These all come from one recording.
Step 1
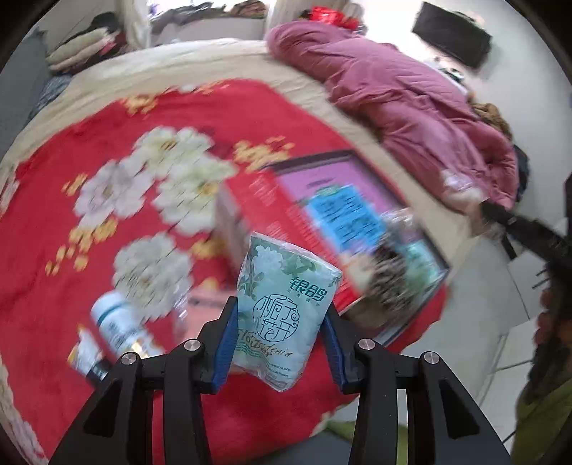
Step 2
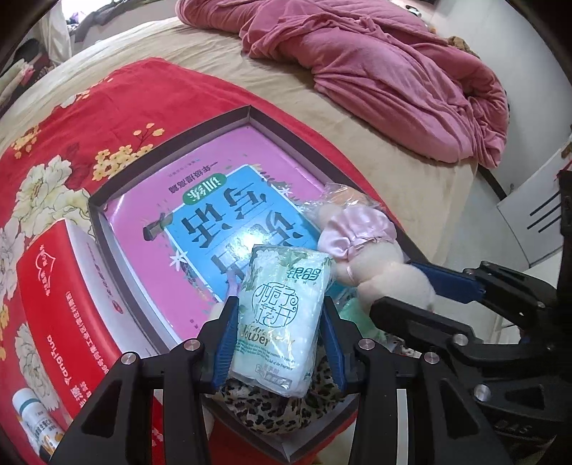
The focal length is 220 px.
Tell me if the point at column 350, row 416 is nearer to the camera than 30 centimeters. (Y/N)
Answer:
Y
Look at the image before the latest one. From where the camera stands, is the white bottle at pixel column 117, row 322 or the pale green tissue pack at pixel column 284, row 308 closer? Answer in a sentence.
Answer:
The nearer to the camera, of the white bottle at pixel column 117, row 322 and the pale green tissue pack at pixel column 284, row 308, is the pale green tissue pack.
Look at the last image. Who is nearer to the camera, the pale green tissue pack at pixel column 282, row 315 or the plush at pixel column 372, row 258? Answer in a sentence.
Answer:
When the pale green tissue pack at pixel column 282, row 315 and the plush at pixel column 372, row 258 are compared by distance to the camera, the closer is the pale green tissue pack.
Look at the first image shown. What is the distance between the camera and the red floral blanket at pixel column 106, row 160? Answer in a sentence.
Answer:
Seen from the camera, the red floral blanket at pixel column 106, row 160 lies at a depth of 31.0 centimeters.
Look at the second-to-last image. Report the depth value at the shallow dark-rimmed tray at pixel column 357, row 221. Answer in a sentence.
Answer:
The shallow dark-rimmed tray at pixel column 357, row 221 appears at a camera distance of 34.9 centimeters.
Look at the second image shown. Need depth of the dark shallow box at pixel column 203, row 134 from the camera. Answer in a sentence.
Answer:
Seen from the camera, the dark shallow box at pixel column 203, row 134 lies at a depth of 23.3 centimeters.
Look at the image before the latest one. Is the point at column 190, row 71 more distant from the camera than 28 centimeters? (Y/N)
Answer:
Y
